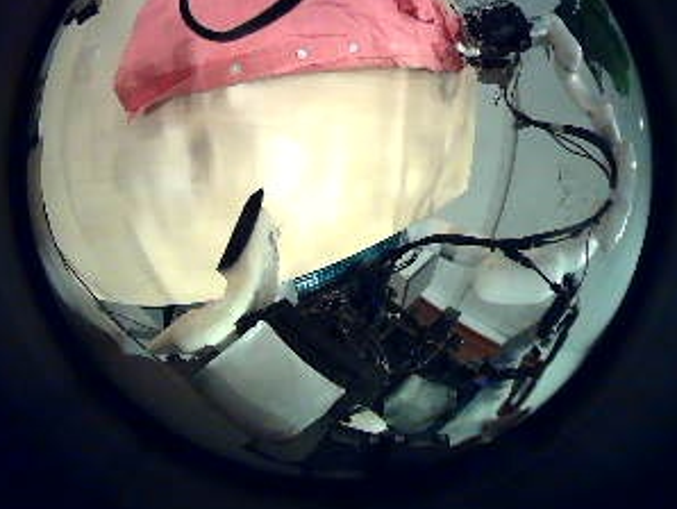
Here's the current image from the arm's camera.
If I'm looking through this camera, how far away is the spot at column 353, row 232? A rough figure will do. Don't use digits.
thirty-two centimetres
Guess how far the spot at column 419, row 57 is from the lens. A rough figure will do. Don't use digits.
fourteen centimetres
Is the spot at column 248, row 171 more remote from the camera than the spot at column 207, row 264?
no
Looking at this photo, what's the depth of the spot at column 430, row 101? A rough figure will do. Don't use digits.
twenty-four centimetres
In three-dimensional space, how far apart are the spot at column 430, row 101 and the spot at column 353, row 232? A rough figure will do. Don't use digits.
thirty-three centimetres
